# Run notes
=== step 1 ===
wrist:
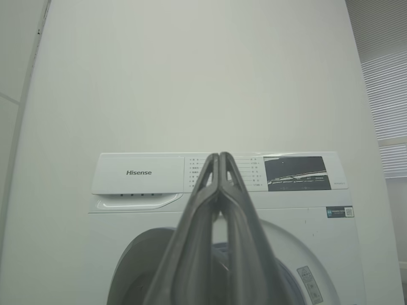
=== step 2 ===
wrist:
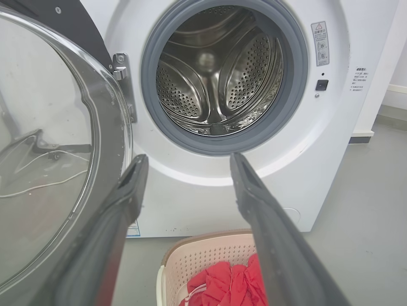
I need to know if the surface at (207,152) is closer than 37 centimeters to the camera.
Nope.
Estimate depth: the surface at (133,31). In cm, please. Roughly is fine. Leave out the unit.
37
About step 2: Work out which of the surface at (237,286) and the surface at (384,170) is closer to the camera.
surface at (237,286)
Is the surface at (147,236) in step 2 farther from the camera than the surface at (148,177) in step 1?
Yep.
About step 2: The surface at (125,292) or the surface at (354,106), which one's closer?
surface at (354,106)
